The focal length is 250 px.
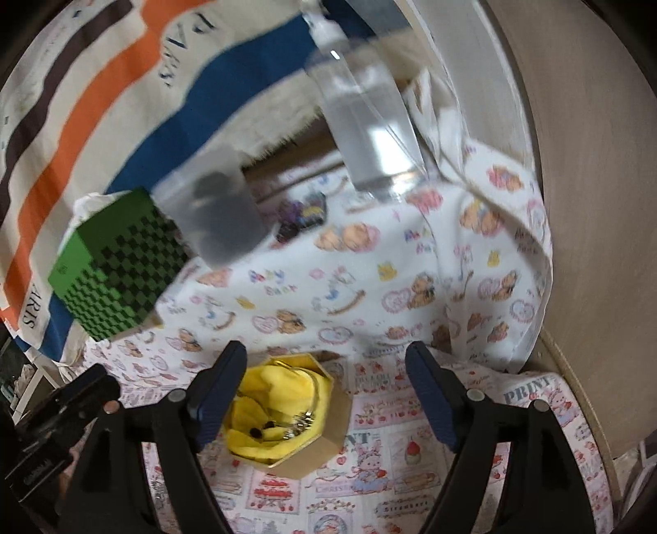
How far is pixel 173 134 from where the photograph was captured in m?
0.226

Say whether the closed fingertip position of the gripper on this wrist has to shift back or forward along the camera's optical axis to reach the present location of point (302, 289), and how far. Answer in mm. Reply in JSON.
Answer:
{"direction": "forward", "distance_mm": 82}

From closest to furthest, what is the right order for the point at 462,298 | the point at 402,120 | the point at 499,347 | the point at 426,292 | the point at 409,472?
the point at 409,472 → the point at 402,120 → the point at 462,298 → the point at 426,292 → the point at 499,347

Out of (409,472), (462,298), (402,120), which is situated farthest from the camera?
(462,298)

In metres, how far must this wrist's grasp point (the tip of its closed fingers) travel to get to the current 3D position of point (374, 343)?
0.139

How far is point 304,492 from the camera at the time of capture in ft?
0.502

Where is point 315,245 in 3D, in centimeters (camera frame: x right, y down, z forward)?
(-0.9, -2.5, 19.6)

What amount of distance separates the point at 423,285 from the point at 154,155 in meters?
0.343

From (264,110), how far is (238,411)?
29.5cm

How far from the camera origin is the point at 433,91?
14.6 centimetres

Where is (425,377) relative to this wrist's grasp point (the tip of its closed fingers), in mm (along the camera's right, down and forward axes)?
(37, 3, -41)

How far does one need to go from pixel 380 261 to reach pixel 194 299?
185mm

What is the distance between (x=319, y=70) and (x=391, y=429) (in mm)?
320

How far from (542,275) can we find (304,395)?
26.2cm

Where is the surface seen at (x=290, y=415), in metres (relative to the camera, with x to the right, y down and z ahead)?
(-0.036, 0.133, 0.215)

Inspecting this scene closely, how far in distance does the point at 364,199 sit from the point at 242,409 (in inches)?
9.23

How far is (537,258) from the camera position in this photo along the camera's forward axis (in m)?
0.183

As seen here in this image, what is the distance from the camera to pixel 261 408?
229mm

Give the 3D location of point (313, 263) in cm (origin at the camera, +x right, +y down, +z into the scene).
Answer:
(-1.1, -1.1, 20.0)

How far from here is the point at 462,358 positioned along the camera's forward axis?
22.2 cm

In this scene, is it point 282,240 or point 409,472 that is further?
point 282,240

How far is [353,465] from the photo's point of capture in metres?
0.160

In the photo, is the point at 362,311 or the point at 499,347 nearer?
the point at 362,311

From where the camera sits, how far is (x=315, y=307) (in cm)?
22.1

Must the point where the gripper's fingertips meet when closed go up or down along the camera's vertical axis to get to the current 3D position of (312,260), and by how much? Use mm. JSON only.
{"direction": "up", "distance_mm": 50}

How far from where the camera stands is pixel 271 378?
0.797 ft
